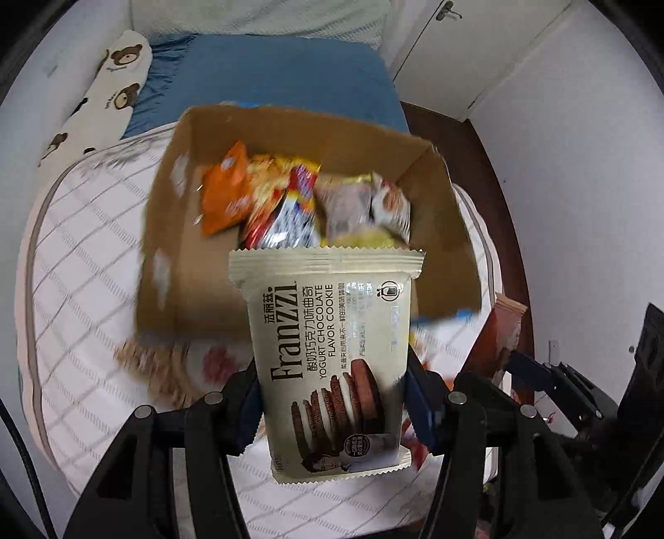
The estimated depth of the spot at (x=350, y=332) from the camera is 8.9 cm.
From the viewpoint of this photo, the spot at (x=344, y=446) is 8.7 cm away.
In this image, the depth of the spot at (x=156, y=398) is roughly 22.9 cm.
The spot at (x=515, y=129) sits 137.3 cm from the camera.
